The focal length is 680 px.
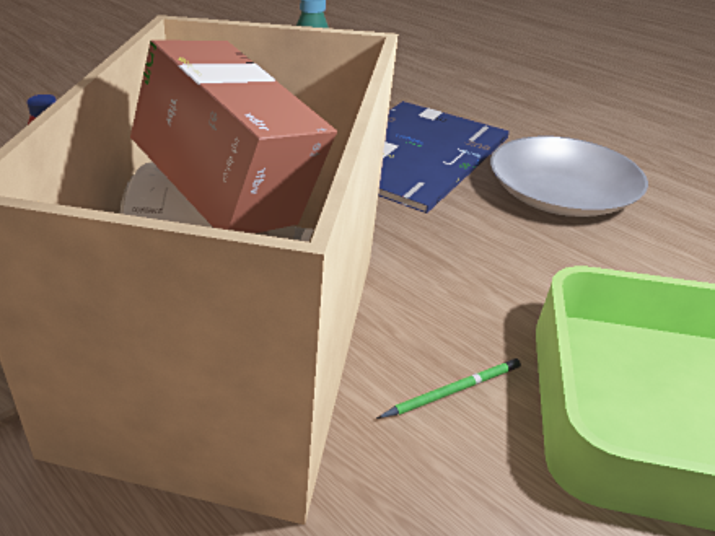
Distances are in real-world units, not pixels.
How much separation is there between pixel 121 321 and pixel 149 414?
75mm

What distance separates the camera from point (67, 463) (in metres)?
0.452

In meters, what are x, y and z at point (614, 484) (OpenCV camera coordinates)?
(0.161, 0.140, 0.468)

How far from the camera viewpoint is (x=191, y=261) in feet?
1.069

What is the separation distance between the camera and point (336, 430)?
0.509 metres

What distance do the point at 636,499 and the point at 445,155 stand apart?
0.475m

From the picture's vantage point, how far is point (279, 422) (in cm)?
38.7

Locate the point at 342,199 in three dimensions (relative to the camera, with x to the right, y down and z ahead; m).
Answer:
(-0.009, -0.034, 0.352)

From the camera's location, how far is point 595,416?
0.545 meters

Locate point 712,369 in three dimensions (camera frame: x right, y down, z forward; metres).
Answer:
(0.278, 0.082, 0.600)

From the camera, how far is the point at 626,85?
1.076 m

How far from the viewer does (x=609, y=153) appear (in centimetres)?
83.5

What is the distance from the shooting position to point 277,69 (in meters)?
0.571

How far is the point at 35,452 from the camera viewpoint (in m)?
0.451
